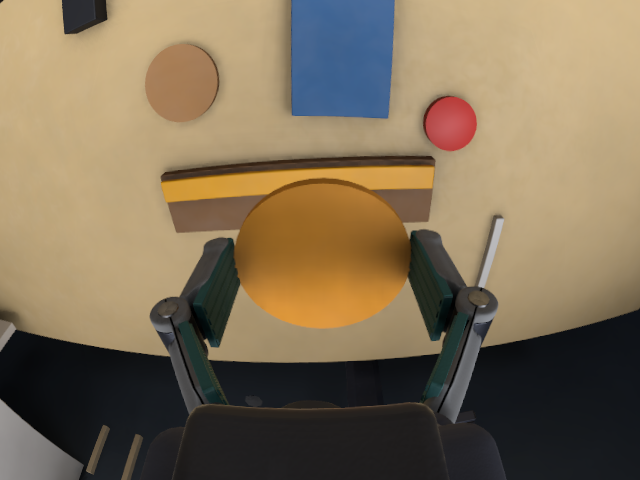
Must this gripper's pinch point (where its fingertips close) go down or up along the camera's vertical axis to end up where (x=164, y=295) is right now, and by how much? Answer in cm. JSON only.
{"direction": "down", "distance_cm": 9.0}

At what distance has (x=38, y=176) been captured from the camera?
1.249 ft

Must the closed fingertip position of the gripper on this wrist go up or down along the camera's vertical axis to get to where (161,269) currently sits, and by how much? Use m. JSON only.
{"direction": "down", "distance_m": 0.039}

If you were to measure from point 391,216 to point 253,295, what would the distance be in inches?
2.95

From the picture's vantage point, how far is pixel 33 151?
356 mm

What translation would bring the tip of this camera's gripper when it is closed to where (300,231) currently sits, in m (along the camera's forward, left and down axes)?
(-0.008, 0.009, -0.014)

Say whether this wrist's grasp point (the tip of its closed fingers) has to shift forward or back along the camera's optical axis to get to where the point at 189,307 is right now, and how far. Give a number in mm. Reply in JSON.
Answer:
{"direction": "back", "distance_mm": 37}

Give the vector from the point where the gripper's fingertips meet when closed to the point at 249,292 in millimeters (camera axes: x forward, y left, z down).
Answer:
(10, 35, 14)

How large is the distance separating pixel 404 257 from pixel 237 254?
7.4cm

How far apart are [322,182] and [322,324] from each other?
77 millimetres

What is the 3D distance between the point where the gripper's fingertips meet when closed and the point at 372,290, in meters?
0.029

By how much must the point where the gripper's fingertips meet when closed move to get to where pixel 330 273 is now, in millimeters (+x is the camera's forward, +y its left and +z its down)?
(4, -4, 4)

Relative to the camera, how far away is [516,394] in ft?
2.829

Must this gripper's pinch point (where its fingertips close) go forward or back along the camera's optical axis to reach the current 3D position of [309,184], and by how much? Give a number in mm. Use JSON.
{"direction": "back", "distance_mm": 19}

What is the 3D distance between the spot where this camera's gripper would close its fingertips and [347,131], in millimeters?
271

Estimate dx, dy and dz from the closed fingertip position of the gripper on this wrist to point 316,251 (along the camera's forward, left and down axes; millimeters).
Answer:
(-3, 3, -6)

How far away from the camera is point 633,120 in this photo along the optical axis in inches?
12.32

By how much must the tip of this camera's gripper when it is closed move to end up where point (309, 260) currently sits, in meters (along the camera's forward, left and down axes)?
(0.000, 0.006, -0.002)

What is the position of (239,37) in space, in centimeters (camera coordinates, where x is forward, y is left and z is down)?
(30.0, 9.3, -23.4)

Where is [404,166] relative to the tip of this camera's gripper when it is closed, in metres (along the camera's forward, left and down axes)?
(0.221, -0.100, -0.099)
